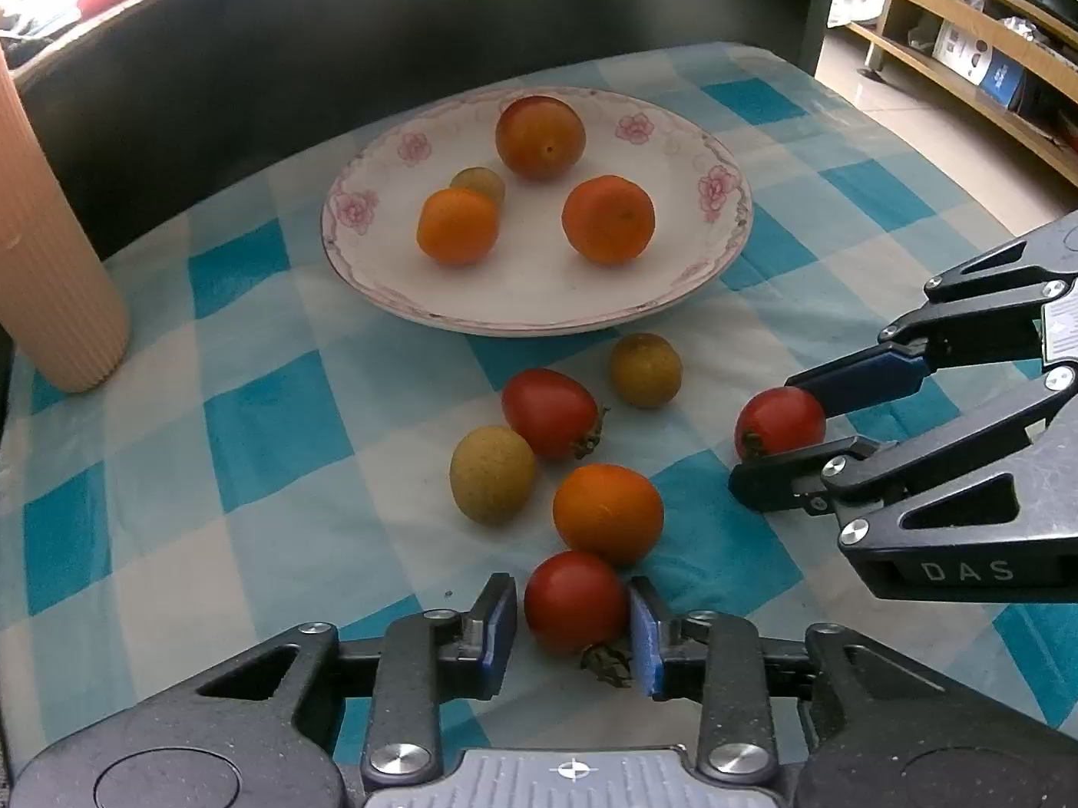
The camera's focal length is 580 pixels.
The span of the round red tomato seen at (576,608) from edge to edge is 26 millimeters.
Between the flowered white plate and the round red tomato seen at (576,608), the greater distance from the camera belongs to the flowered white plate.
